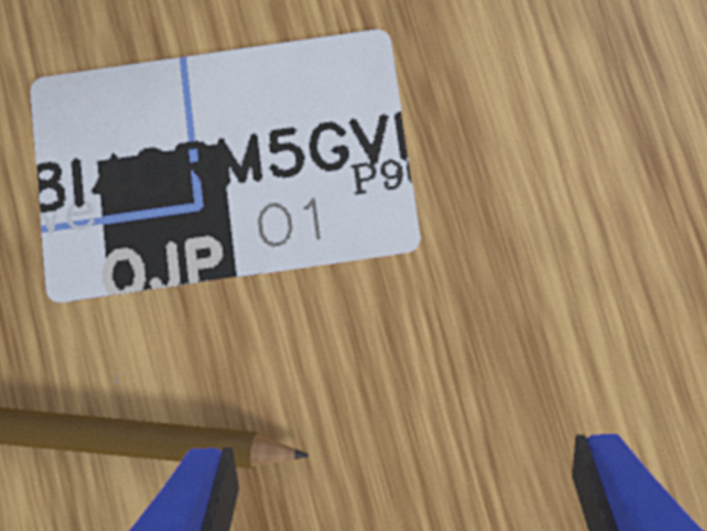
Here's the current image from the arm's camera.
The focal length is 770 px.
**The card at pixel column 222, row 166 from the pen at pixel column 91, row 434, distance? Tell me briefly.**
About 66 mm apart.

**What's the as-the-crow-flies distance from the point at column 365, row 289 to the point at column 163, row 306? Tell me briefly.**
Just about 46 mm.

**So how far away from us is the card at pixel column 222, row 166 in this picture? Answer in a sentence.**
It's roughly 182 mm from the lens.

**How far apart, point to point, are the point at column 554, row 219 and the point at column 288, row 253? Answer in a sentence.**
It comes to 61 mm.

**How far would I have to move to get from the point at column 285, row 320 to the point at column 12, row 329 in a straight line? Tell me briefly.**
~62 mm

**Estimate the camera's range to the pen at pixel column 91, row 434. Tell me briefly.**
168 mm.

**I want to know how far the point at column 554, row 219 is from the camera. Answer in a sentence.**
That's 175 mm.

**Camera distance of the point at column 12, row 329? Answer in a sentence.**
The depth is 181 mm.

